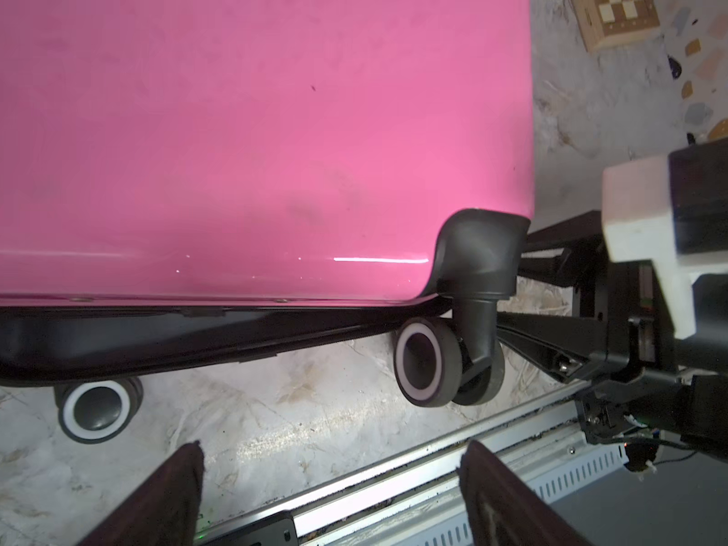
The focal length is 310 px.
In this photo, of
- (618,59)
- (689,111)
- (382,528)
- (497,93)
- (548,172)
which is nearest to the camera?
(497,93)

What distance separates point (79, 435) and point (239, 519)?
0.176 metres

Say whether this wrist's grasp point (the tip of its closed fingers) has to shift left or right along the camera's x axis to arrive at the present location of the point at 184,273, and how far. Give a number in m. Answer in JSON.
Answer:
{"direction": "left", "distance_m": 0.070}

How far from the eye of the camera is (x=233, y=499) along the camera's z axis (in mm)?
305

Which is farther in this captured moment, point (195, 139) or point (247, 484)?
point (247, 484)

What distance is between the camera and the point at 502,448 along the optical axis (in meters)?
0.419

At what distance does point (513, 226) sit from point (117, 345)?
33.8 cm

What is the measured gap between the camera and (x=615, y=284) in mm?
195

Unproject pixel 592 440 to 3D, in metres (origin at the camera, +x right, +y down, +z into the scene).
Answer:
(0.316, 0.220, 0.455)

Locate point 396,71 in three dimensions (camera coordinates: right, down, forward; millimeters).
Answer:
(15, -92, 155)

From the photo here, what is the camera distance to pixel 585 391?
46.3cm

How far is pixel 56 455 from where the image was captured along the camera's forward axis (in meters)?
0.257

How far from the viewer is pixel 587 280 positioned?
232 millimetres

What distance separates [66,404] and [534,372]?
528 millimetres

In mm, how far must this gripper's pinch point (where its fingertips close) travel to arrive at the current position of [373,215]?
97

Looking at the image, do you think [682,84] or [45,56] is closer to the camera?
[45,56]

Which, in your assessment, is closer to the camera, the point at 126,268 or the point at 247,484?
the point at 126,268

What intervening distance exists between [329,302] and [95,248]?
110mm

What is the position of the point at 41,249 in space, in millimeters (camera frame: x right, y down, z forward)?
(-128, -9, 109)

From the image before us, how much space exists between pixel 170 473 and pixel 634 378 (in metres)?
0.224

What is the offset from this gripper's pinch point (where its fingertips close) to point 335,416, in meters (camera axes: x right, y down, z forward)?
(-0.025, 0.103, 0.256)

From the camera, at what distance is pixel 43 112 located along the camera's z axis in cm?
11.0

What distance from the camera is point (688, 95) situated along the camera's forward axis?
62.8 centimetres

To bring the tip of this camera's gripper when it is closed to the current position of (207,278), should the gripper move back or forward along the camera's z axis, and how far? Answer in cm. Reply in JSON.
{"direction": "forward", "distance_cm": 3.8}

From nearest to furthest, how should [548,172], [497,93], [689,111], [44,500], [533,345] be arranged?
[497,93] < [533,345] < [44,500] < [548,172] < [689,111]

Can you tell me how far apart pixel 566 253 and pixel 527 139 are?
3.43 inches

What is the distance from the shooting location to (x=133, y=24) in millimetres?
121
